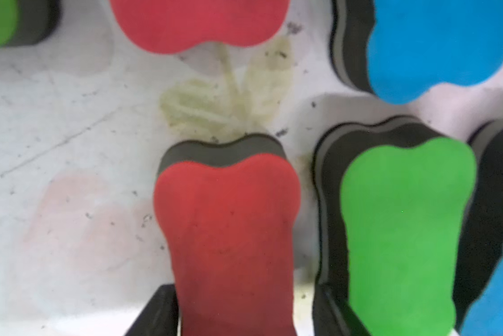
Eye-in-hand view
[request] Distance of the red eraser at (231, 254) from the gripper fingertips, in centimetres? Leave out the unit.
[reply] 2.3
